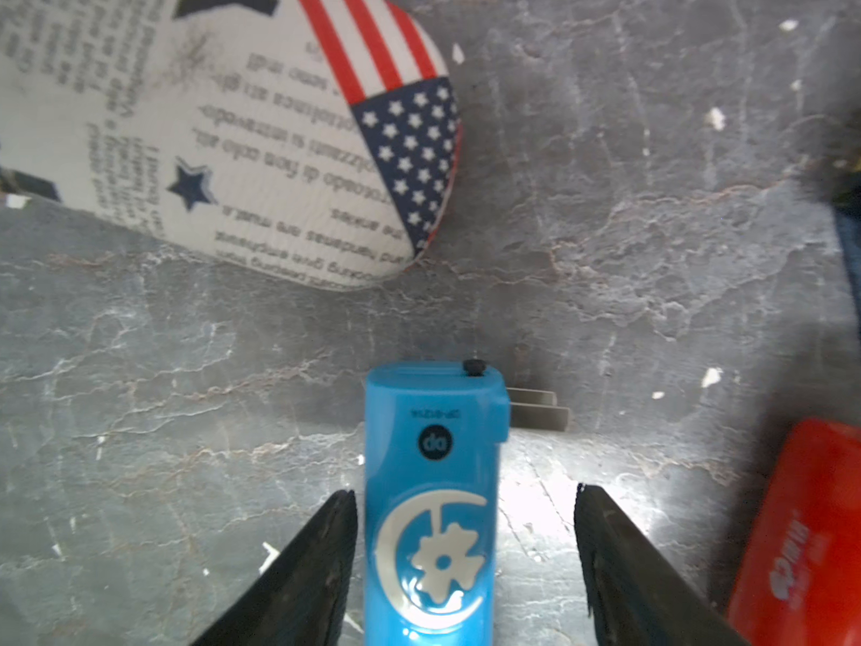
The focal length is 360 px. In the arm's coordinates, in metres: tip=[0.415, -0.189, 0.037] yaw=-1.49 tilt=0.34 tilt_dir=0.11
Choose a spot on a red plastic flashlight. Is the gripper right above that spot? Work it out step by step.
Red plastic flashlight: at (856, 532)
Going straight down, the gripper lands at: (466, 512)
Error right in the picture ~ 0.089 m
Error up in the picture ~ 0.004 m
Picture right, in the arm's axes = (cos(yaw), sin(yaw)) = (cos(-1.49), sin(-1.49)) = (0.081, -0.997)
Picture up, in the arm's axes = (-sin(yaw), cos(yaw)) = (0.997, 0.081)
Move = error right * picture right + error up * picture up = 0.089 * (0.081, -0.997) + 0.004 * (0.997, 0.081) = (0.011, -0.088) m
Target = tip + move = (0.415, -0.189) + (0.011, -0.088) = (0.426, -0.277) m
Length of the move = sqrt(0.011**2 + (-0.088)**2) = 0.089 m
Lined up (within 0.02 m)? 0.089 >= 0.02, so no
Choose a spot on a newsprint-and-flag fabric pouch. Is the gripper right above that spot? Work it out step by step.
Newsprint-and-flag fabric pouch: at (231, 140)
Going straight down, the gripper lands at: (466, 512)
Error right in the picture ~ -0.042 m
Error up in the picture ~ 0.083 m
Picture right, in the arm's axes = (cos(yaw), sin(yaw)) = (cos(-1.49), sin(-1.49)) = (0.081, -0.997)
Picture up, in the arm's axes = (-sin(yaw), cos(yaw)) = (0.997, 0.081)
Move = error right * picture right + error up * picture up = -0.042 * (0.081, -0.997) + 0.083 * (0.997, 0.081) = (0.079, 0.049) m
Target = tip + move = (0.415, -0.189) + (0.079, 0.049) = (0.494, -0.140) m
Length of the move = sqrt(0.079**2 + 0.049**2) = 0.093 m
Lined up (within 0.02 m)? 0.093 >= 0.02, so no
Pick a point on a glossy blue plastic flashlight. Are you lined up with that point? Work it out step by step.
Glossy blue plastic flashlight: at (433, 447)
Going straight down, the gripper lands at: (466, 512)
Error right in the picture ~ -0.007 m
Error up in the picture ~ 0.024 m
Picture right, in the arm's axes = (cos(yaw), sin(yaw)) = (cos(-1.49), sin(-1.49)) = (0.081, -0.997)
Picture up, in the arm's axes = (-sin(yaw), cos(yaw)) = (0.997, 0.081)
Move = error right * picture right + error up * picture up = -0.007 * (0.081, -0.997) + 0.024 * (0.997, 0.081) = (0.023, 0.009) m
Target = tip + move = (0.415, -0.189) + (0.023, 0.009) = (0.438, -0.180) m
Length of the move = sqrt(0.023**2 + 0.009**2) = 0.025 m
Lined up (within 0.02 m)? 0.025 >= 0.02, so no
